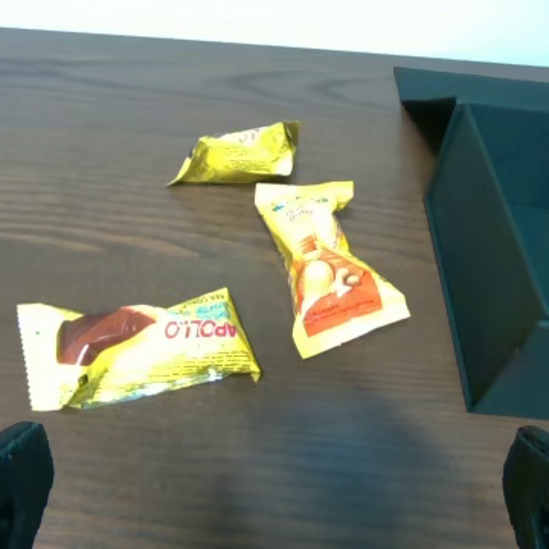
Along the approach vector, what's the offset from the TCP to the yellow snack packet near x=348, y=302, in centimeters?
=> 16.9 cm
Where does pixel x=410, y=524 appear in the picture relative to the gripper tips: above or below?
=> below
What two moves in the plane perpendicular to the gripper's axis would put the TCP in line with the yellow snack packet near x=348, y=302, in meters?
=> right: 0.041 m, then down: 0.062 m
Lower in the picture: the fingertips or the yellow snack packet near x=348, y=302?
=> the fingertips
